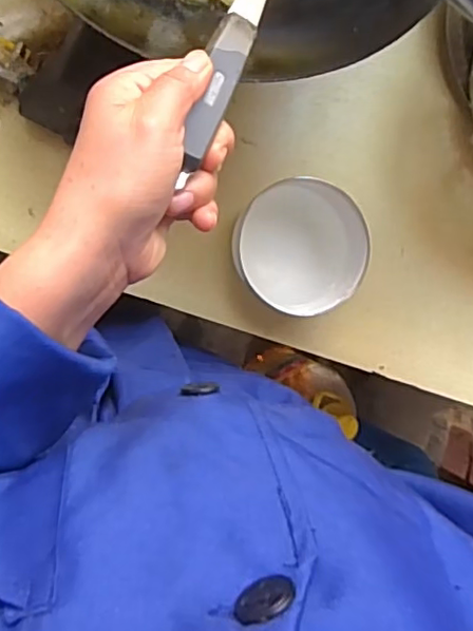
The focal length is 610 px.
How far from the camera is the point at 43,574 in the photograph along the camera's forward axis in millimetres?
228

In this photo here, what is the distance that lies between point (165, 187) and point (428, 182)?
54.8cm

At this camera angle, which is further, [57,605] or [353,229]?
[353,229]

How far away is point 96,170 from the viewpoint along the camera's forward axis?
26.5cm

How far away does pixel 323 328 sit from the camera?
736 millimetres

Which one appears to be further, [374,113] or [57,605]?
[374,113]

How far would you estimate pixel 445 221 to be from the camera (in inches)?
30.20

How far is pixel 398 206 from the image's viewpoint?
749 millimetres

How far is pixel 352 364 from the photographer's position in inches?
29.64

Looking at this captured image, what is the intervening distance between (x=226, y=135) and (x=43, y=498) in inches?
7.65

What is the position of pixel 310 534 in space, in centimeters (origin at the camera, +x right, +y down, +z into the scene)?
(2.2, 7.2, 24.5)

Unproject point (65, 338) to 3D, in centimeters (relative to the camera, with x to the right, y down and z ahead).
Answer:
(-8.3, 1.0, 29.0)

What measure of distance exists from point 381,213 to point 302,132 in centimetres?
13.4

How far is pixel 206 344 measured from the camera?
140.3cm

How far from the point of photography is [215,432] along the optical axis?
29.1 cm

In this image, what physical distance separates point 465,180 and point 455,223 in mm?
51

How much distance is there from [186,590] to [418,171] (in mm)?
625

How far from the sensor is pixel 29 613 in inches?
8.51

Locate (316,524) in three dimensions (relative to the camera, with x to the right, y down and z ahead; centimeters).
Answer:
(2.5, 7.1, 25.0)

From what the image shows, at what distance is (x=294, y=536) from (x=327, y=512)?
0.022 meters
